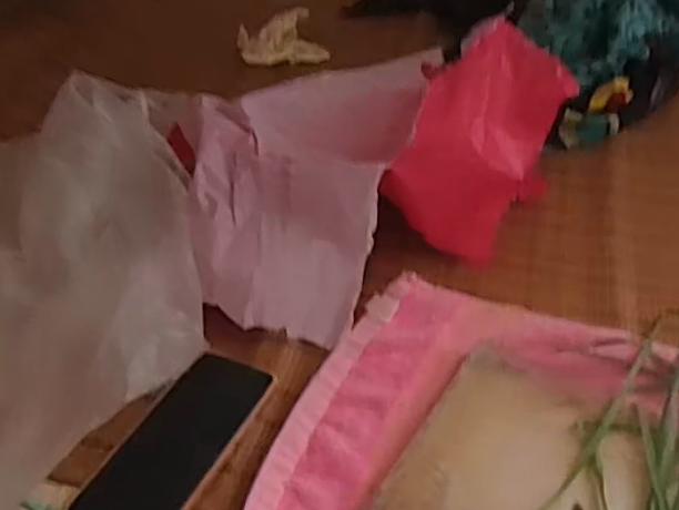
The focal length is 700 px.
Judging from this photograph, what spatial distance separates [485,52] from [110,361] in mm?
456

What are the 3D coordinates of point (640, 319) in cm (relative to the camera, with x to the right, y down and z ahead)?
(25.3, 5.4, 58.8)

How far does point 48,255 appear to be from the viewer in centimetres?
54.6

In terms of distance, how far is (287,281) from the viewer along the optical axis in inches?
23.73

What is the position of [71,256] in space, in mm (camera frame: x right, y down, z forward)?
(-207, 1, 542)

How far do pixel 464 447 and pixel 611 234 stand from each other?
0.321m

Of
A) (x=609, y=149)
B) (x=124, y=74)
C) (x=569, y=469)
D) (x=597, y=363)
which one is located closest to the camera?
(x=569, y=469)

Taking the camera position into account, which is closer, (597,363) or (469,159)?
(597,363)

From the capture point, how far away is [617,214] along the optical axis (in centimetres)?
71.4

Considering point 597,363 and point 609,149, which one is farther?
point 609,149

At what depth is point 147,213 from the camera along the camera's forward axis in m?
0.640

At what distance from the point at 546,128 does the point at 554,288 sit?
0.606ft

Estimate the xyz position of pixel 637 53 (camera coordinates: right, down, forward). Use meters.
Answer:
(0.347, -0.235, 0.817)

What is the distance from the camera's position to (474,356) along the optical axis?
539 millimetres

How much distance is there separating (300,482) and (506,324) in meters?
0.222

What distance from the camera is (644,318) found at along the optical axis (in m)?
0.589

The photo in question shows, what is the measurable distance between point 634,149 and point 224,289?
49.6 cm

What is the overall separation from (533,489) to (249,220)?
1.047 ft

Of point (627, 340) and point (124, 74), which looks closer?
point (627, 340)

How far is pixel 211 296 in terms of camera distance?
578 mm

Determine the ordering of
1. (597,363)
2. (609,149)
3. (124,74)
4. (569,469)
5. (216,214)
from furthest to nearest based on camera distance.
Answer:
(124,74) > (609,149) > (216,214) > (597,363) > (569,469)

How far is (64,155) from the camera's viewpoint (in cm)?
57.6

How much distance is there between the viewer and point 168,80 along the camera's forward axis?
88.7cm
